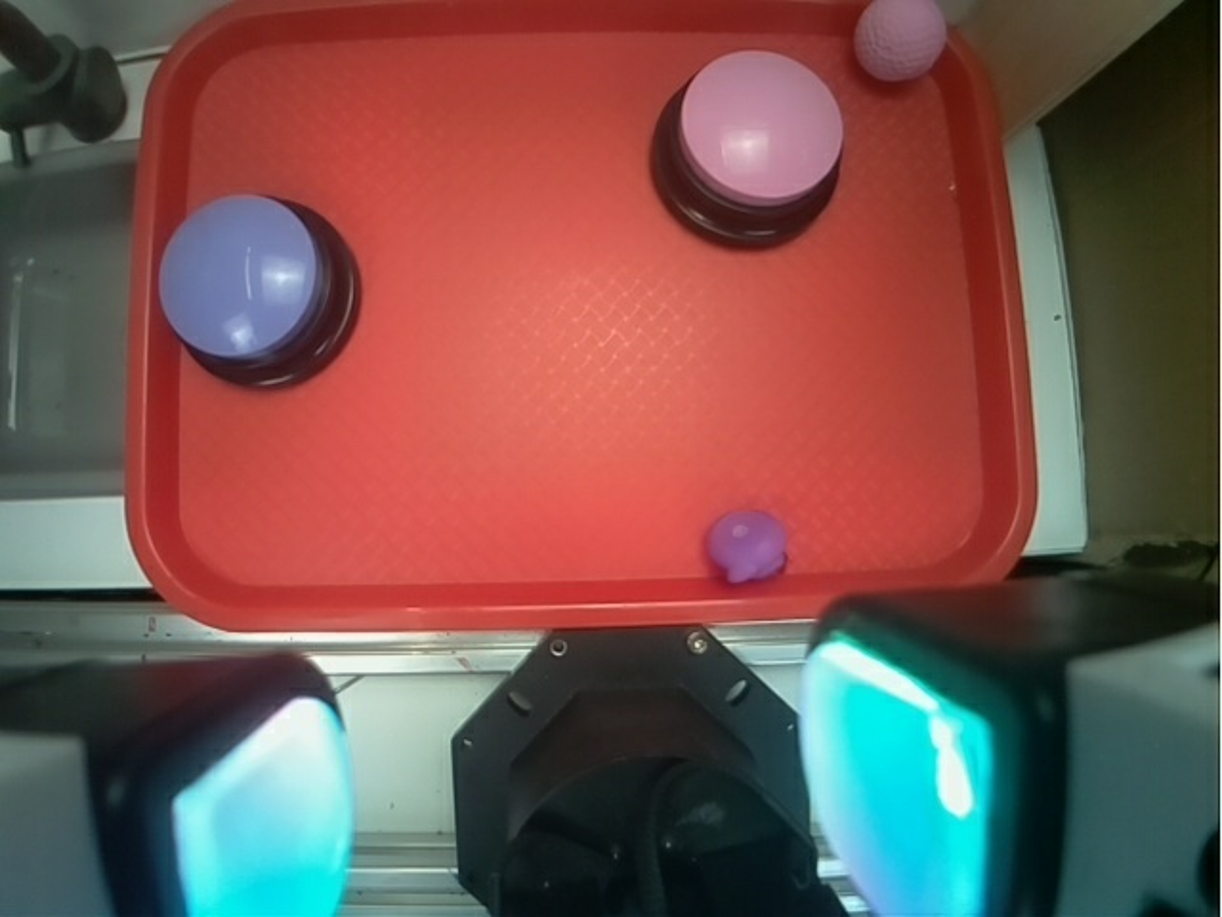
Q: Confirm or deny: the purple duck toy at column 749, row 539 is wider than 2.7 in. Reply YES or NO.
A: NO.
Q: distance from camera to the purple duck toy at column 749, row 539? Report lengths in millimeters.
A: 271
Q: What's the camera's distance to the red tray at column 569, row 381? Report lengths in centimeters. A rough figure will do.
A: 29
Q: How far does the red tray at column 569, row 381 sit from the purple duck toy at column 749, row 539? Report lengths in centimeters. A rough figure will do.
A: 11
